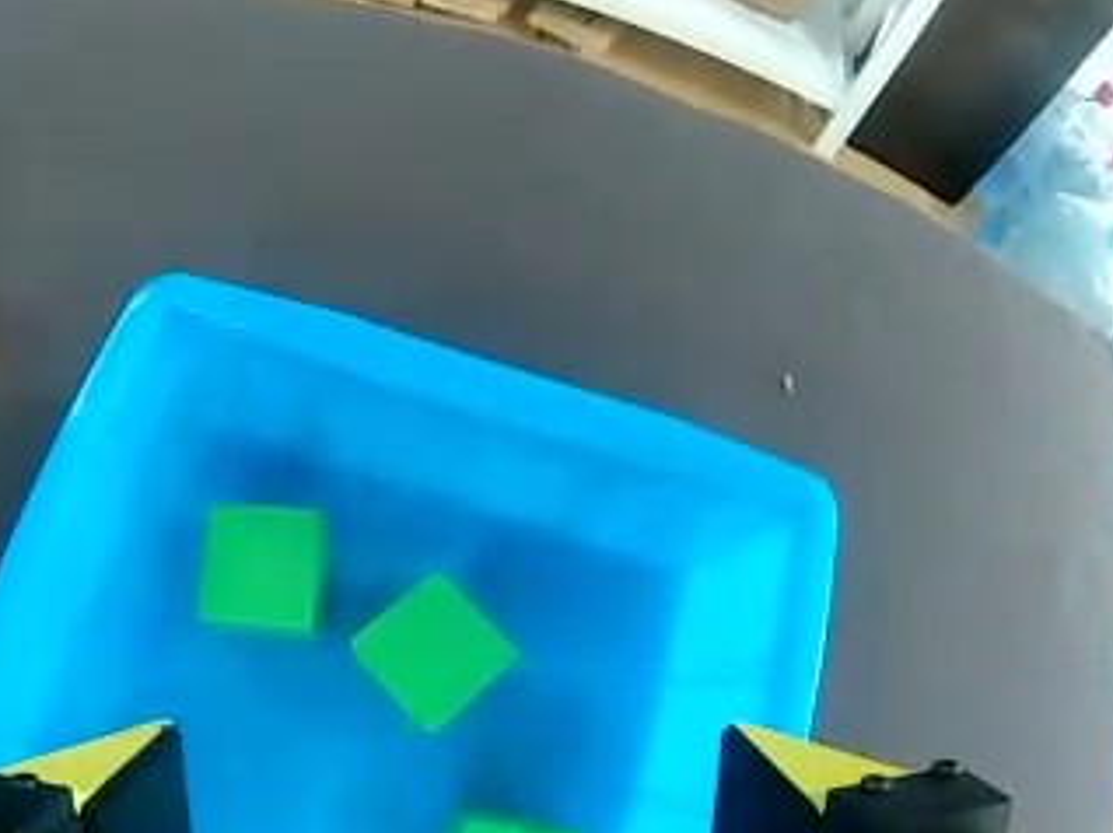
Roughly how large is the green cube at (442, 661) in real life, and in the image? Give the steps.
True span ≈ 2.8 cm
Edges: (393, 606), (475, 697)
Apparent span = √((475 - 393)² + (697 - 606)²) = 122 px
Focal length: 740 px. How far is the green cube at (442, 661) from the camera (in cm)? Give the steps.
Depth = focal length × true span / apparent span = 740 × 2.8 / 122 = 17.0 cm
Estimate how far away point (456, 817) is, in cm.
18.4
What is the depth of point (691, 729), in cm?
17.5
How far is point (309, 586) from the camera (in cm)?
17.3
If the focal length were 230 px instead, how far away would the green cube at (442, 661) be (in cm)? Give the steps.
Depth = focal length × true span / apparent span = 230 × 2.8 / 122 = 5.3 cm
